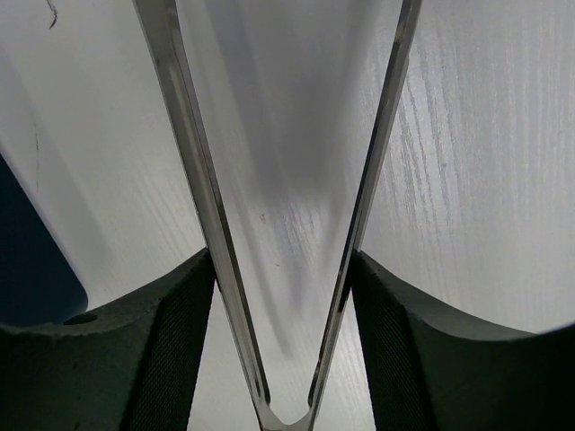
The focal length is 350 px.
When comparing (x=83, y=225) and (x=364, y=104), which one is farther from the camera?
(x=83, y=225)

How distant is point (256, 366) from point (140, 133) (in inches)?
6.06

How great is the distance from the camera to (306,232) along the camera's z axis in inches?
6.86

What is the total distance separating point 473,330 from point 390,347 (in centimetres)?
2.8

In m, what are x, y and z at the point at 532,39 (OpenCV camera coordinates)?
(0.091, -0.066, 0.131)

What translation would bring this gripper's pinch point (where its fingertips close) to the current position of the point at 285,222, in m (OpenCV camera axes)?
(0.001, -0.015, 0.023)

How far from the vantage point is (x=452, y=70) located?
0.450ft

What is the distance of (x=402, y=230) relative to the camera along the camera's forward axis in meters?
0.170

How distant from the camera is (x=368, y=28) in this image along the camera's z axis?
13.2 cm

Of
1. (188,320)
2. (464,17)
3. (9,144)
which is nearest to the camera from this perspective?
(188,320)

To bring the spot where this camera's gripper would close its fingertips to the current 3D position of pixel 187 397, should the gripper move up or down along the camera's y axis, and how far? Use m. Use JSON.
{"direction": "down", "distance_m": 0.037}

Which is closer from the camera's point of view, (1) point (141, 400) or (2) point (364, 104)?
(1) point (141, 400)

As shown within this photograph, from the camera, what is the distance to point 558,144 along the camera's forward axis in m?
0.147

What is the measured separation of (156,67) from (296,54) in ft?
0.188

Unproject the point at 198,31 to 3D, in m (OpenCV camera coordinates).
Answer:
(-0.035, -0.072, 0.136)

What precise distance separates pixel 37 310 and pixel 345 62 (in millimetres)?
182

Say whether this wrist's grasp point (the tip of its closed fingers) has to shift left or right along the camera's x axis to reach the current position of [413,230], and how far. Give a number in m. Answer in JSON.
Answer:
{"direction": "right", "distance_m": 0.063}

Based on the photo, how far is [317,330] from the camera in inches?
8.02

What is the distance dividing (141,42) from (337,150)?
91 millimetres

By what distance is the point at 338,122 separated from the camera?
0.488ft

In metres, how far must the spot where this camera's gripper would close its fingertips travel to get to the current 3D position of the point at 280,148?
0.048

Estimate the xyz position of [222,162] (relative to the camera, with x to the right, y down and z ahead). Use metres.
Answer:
(-0.030, -0.024, 0.160)

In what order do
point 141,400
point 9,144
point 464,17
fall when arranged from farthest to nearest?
1. point 9,144
2. point 464,17
3. point 141,400

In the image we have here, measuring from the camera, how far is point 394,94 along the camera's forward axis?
0.466 ft

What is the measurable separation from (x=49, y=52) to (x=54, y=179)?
5.8 centimetres

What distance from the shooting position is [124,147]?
160 millimetres
